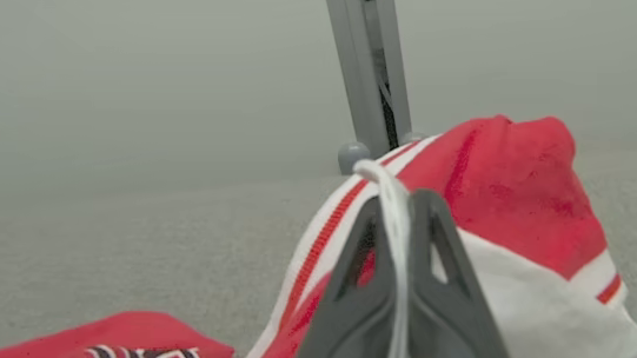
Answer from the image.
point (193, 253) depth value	328 mm
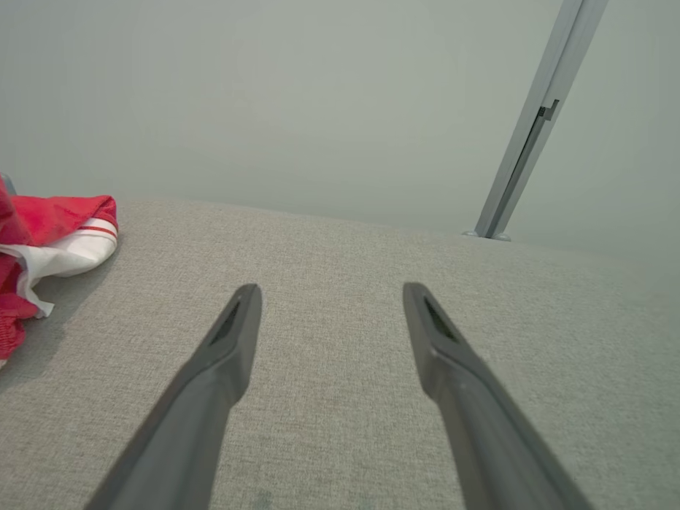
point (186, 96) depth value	566 mm
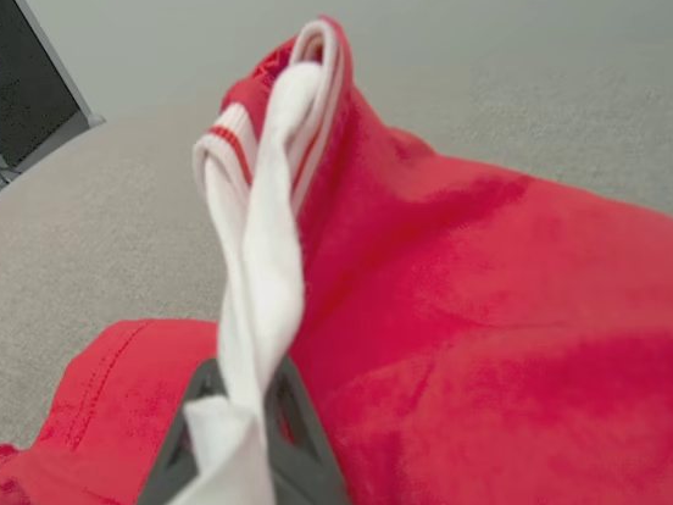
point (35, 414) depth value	224 mm
